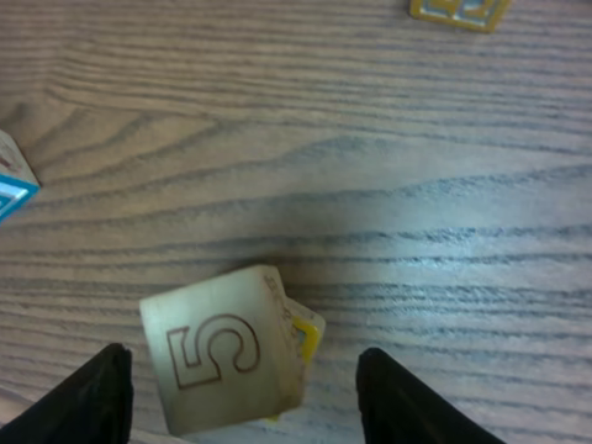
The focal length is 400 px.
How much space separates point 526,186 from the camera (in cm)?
14.1

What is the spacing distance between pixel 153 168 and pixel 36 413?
4.40 inches

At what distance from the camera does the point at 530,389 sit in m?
0.133

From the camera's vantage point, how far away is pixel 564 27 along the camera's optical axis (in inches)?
5.78

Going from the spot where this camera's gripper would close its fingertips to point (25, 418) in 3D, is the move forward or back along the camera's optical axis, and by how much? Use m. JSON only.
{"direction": "back", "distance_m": 0.038}

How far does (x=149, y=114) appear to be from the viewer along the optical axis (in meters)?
0.159

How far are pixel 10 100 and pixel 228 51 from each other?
0.103m

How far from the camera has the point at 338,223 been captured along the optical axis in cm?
14.6

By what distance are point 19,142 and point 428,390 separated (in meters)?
0.183

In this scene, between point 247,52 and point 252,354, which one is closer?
point 252,354

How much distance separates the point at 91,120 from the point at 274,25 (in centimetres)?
8.6

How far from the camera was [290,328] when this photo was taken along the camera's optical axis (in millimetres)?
93

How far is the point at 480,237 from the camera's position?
0.462ft

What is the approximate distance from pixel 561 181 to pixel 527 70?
4.0 centimetres

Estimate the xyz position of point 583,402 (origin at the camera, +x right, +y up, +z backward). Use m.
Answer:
(0.087, -0.055, -0.131)

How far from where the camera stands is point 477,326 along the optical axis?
0.449 feet

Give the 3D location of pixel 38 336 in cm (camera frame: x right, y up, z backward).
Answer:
(-10.4, -4.6, -15.1)

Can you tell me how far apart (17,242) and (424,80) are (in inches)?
6.88

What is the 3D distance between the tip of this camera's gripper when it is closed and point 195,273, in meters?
0.063

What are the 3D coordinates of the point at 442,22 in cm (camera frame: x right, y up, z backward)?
(5.3, 7.3, -15.1)

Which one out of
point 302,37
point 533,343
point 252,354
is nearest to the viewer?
point 252,354

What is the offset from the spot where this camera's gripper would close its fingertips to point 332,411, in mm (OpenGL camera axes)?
(22, -30, -43)

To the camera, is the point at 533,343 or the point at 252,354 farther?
the point at 533,343

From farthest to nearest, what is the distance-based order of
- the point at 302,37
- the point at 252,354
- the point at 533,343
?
the point at 302,37 > the point at 533,343 > the point at 252,354

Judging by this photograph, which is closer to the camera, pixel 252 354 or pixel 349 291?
pixel 252 354

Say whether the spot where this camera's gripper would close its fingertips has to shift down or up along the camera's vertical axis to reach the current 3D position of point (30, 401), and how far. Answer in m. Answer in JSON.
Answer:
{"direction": "down", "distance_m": 0.037}

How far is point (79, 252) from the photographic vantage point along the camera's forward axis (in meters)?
0.154
